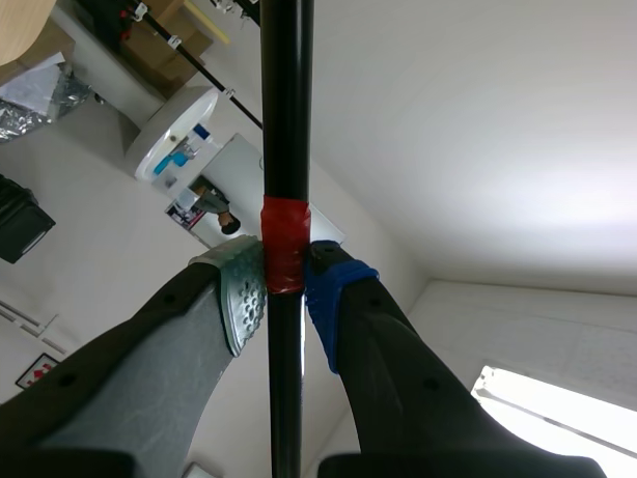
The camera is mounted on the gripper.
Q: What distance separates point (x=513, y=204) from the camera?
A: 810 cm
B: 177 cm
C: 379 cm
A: B
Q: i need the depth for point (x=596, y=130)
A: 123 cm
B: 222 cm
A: A
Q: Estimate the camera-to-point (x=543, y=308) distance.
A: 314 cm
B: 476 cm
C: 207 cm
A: C
